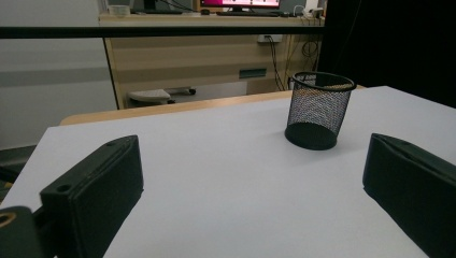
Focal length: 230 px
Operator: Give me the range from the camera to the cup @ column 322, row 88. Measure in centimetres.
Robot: 30.7
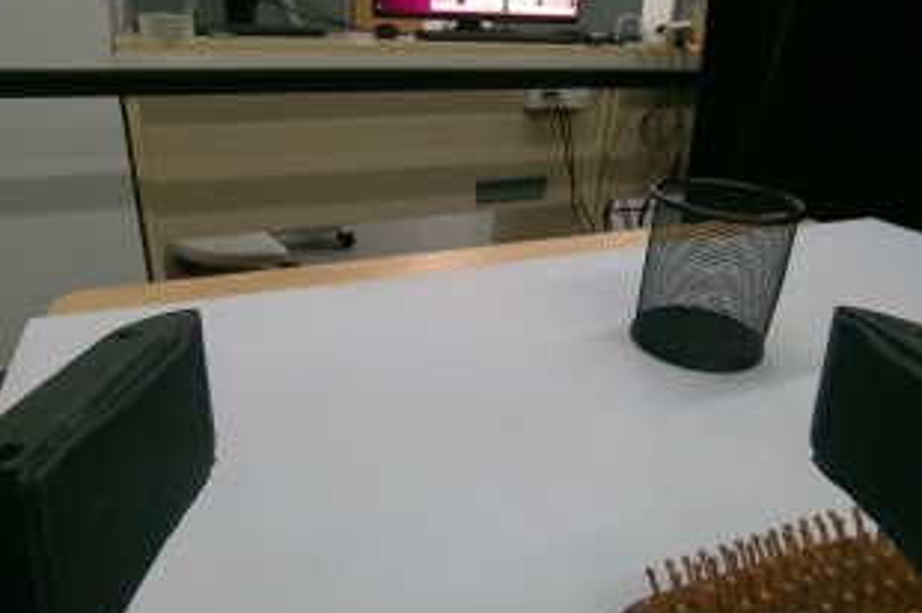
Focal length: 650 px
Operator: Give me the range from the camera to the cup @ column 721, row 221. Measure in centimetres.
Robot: 35.0
